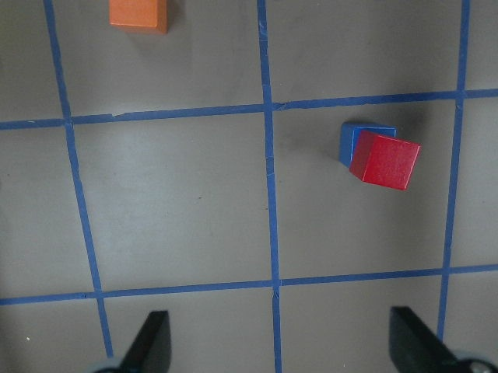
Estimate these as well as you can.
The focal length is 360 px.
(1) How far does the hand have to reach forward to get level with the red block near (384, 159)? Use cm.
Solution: Close to 21.2 centimetres.
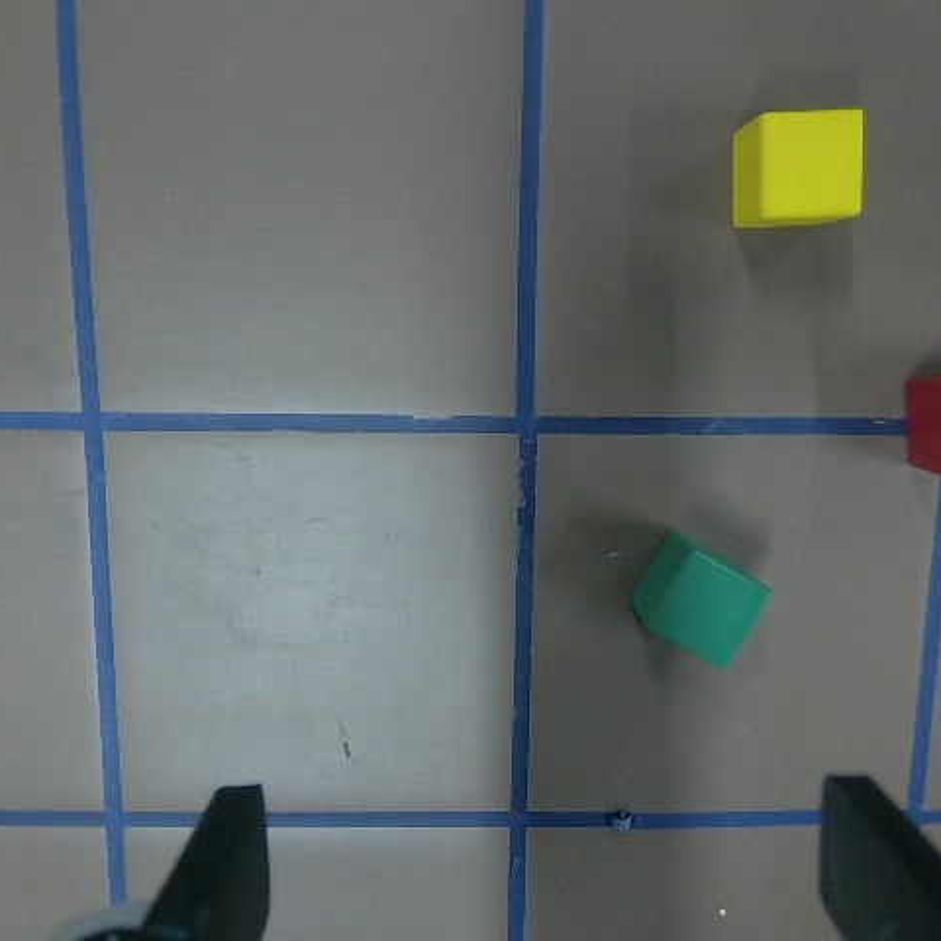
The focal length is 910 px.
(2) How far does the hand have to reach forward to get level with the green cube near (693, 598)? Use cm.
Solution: Close to 30.6 centimetres.
